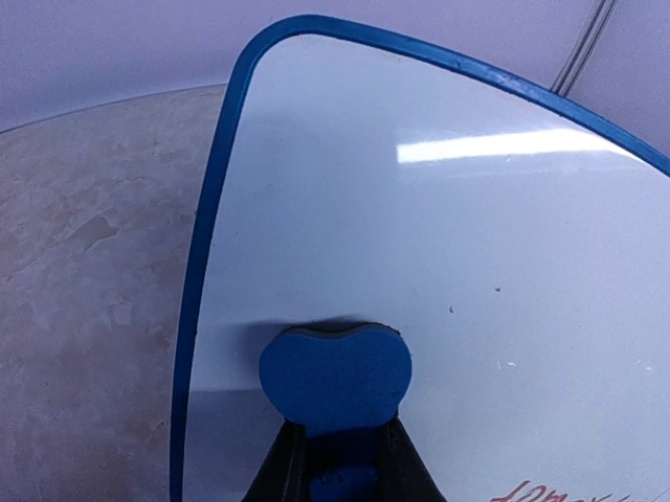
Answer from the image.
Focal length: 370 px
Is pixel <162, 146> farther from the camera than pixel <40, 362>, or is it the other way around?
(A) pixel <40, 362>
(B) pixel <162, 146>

B

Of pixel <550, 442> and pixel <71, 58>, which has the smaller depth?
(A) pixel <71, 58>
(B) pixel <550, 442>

B

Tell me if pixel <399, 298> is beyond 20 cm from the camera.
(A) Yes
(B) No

B

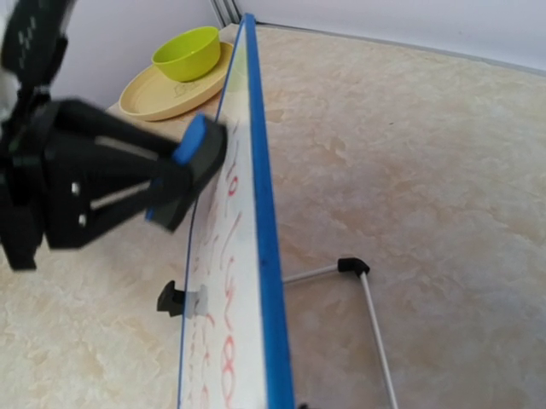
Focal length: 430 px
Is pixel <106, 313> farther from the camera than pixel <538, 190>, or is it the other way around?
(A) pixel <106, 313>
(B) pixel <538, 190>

A

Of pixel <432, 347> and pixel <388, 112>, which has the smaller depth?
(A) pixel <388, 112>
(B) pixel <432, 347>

B

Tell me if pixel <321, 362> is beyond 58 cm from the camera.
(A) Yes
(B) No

B

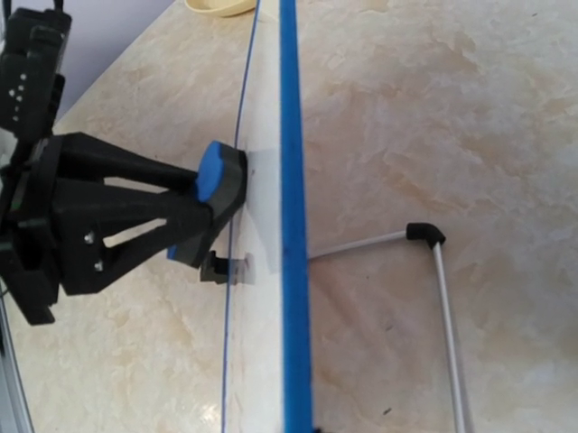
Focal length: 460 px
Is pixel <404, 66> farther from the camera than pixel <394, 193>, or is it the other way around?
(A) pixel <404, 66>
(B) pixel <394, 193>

A

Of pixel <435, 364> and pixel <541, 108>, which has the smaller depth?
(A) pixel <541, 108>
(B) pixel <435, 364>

B

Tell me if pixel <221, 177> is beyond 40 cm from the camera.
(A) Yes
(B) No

B

